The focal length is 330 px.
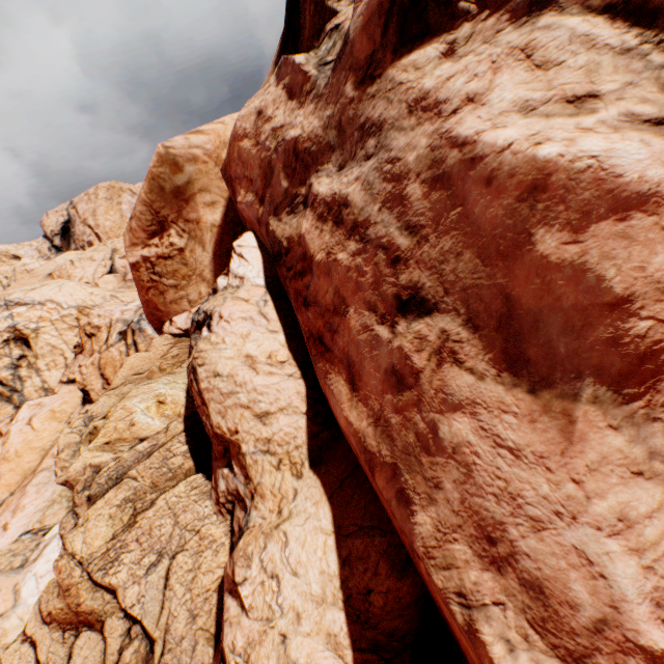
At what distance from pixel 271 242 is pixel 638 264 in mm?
3153

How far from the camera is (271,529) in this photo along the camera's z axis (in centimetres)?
277

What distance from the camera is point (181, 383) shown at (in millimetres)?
4656

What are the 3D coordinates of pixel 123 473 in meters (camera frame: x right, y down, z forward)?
(-2.59, 1.76, 4.13)

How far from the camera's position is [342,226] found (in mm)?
2574

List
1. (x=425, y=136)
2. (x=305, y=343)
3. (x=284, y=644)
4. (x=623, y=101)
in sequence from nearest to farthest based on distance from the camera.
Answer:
(x=623, y=101), (x=425, y=136), (x=284, y=644), (x=305, y=343)

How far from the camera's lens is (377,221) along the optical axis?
2.29 m

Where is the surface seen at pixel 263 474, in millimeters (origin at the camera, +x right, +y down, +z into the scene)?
(-647, 1337, 3111)

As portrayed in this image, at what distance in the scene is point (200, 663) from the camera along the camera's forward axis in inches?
119

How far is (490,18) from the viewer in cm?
202

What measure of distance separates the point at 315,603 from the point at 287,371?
184 cm

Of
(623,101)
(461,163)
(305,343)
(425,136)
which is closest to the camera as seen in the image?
(623,101)

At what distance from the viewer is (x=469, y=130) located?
1.74m

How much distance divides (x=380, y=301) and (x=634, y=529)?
1588mm

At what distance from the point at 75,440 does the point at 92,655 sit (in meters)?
2.61

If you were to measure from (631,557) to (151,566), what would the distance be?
420 cm

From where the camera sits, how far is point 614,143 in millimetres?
1279

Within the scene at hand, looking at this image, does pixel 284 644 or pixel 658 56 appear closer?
pixel 658 56

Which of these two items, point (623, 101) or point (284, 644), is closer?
point (623, 101)

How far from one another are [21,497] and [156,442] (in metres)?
23.4

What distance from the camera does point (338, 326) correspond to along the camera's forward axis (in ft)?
8.82

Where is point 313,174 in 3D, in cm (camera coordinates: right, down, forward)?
(-17, -148, 312)

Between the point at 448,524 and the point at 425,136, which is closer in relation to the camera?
the point at 448,524
